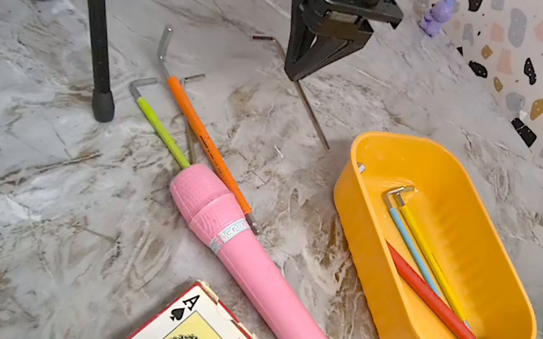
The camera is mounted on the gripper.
Compute the depth of the nearby storage box seen at (375, 273) in camera coordinates.
=> The nearby storage box seen at (375, 273) sits 0.400 metres from the camera.
Compute the depth of the point at (83, 229) in camera coordinates.
=> The point at (83, 229) sits 0.366 metres from the camera.
Compute the depth of the point at (424, 191) in camera coordinates.
=> The point at (424, 191) sits 0.545 metres from the camera.
Compute the depth of the point at (406, 170) in camera coordinates.
=> The point at (406, 170) sits 0.536 metres from the camera.
